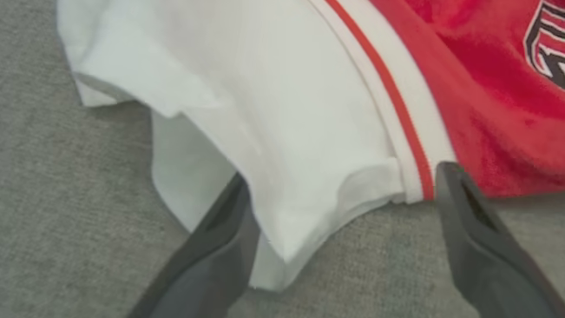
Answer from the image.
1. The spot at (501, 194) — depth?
12.4 centimeters.
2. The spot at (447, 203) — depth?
9.0 centimeters.
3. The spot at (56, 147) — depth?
12.7 centimeters.
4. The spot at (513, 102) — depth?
13.5 centimeters.
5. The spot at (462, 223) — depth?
8.0 centimeters.
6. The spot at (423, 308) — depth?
11.4 centimeters.
